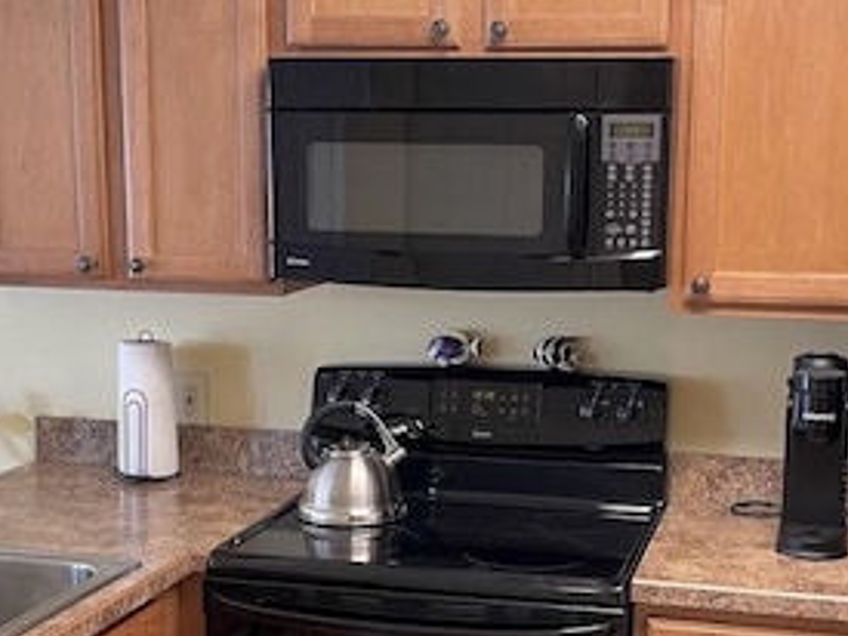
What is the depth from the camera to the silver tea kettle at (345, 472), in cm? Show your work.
Opposite edges: (351, 400), (351, 530)
True size parallel to the image plane ≈ 22.7 cm
Size in pixels = 530 - 400 = 130 px
Focal length ≈ 1500 px
Depth = focal length * true size / size in pixels = 1500 * 22.7 / 130 = 261.9 cm
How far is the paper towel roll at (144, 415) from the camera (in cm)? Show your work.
Opposite edges: (148, 331), (148, 481)
True size parallel to the image plane ≈ 29.1 cm
Size in pixels = 481 - 331 = 150 px
Depth = focal length * true size / size in pixels = 1500 * 29.1 / 150 = 291.0 cm
